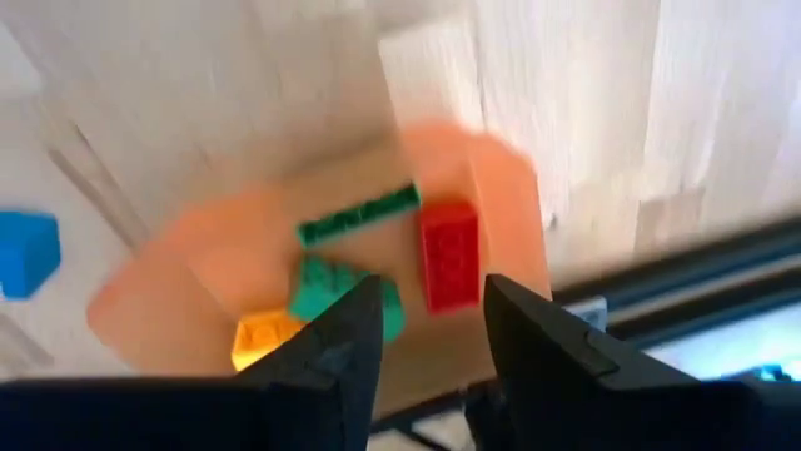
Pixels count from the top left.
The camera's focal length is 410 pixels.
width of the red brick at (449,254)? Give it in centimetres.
Just about 3.2 centimetres.
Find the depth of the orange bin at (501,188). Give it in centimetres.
Maybe 23.7 centimetres.
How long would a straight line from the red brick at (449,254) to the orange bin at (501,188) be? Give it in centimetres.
Around 5.1 centimetres.
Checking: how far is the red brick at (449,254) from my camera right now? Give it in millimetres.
Maybe 223 millimetres.
